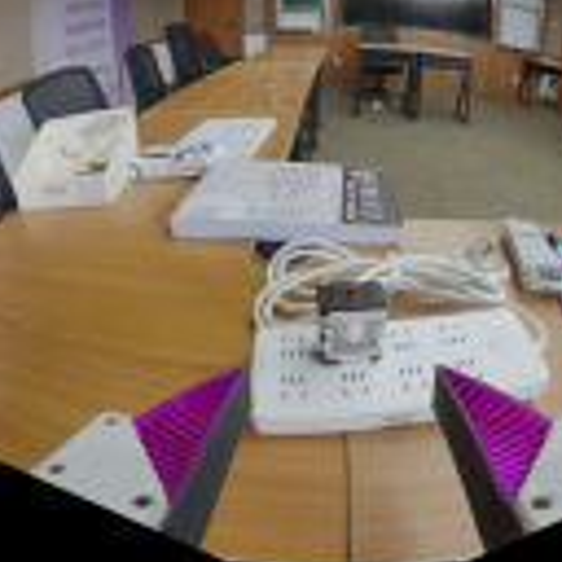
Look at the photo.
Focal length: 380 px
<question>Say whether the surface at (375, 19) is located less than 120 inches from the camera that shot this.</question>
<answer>no</answer>
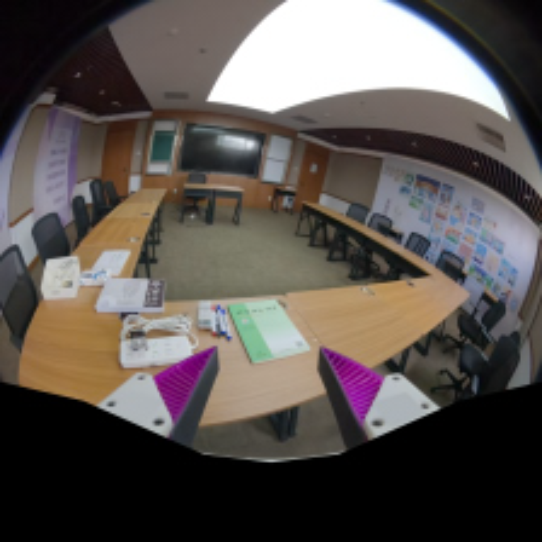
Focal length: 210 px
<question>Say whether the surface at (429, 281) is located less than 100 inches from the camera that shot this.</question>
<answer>yes</answer>
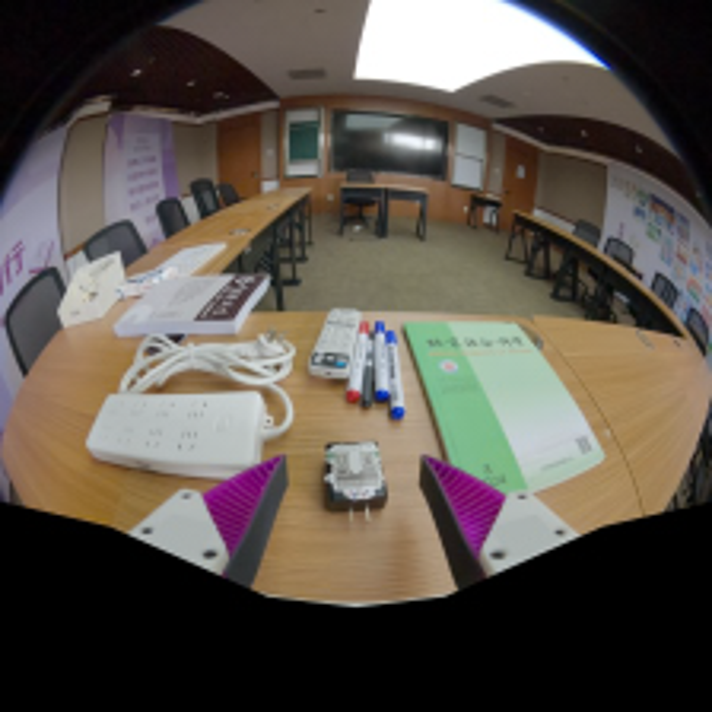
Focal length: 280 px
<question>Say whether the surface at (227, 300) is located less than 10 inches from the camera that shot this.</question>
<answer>no</answer>
